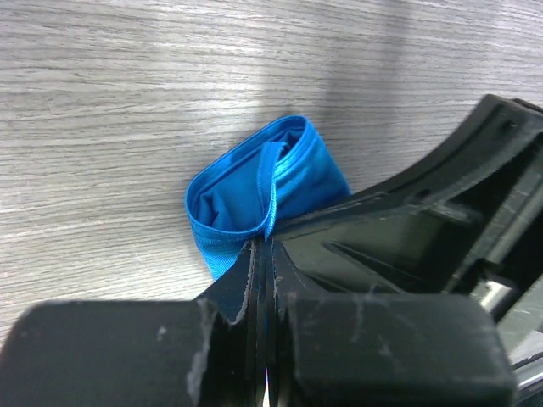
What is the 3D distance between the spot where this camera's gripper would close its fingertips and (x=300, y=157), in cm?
4.4

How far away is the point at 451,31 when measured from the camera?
192 mm

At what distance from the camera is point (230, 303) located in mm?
77

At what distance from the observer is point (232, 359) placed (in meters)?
0.05

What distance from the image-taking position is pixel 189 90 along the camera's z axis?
14.4 cm

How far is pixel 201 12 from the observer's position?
0.448ft

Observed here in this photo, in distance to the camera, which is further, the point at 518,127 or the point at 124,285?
the point at 124,285

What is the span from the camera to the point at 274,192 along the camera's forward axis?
5.59 inches

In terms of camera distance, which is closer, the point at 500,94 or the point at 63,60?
the point at 63,60

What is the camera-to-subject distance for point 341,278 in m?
0.15

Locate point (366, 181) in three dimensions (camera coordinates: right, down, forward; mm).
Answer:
(57, -14, 202)

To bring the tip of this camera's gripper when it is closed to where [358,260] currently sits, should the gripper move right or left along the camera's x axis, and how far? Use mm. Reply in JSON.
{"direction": "right", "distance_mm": 40}

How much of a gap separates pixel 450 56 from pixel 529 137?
5.03 inches

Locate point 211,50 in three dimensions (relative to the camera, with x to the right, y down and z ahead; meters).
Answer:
(-0.026, -0.067, 0.143)

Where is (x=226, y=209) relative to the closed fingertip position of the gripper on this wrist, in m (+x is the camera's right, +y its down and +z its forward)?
(-0.017, -0.017, 0.004)

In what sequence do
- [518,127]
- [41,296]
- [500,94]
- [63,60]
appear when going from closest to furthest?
1. [518,127]
2. [63,60]
3. [41,296]
4. [500,94]

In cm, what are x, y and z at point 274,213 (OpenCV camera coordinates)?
(0.1, 0.3, 14.2)

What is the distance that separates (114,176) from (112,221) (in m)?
0.02

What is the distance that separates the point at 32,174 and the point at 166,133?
5.4cm

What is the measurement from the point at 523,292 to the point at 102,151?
163 mm

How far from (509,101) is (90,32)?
15.9 cm

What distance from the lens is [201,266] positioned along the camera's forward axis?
0.569 ft

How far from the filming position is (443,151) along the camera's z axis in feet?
0.45

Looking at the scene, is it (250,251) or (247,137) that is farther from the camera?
(247,137)

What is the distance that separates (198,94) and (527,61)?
0.23 m

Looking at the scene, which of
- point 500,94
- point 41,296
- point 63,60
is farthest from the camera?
point 500,94

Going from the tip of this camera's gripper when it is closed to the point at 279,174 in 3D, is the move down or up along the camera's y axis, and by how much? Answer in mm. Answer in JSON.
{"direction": "up", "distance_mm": 32}
